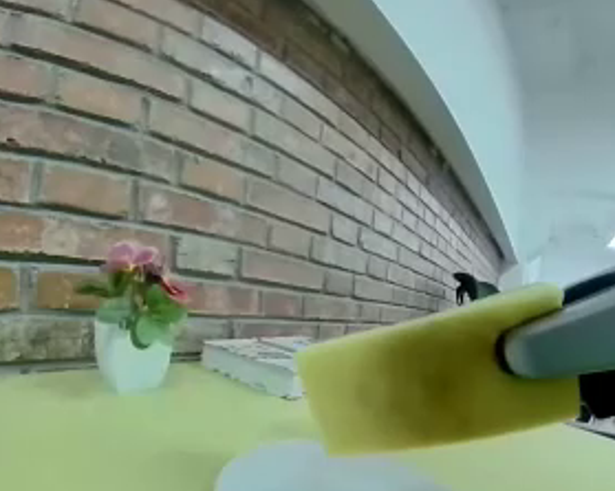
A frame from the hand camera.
- Which is at a greater distance from the camera, point (254, 197) or the sponge located at (422, 384)?
- point (254, 197)
- Determine whether point (283, 368) or point (386, 232) is closer to the camera.
- point (283, 368)
- Depth reading at point (201, 293)? Report lengths in cm.
- 46.6 cm
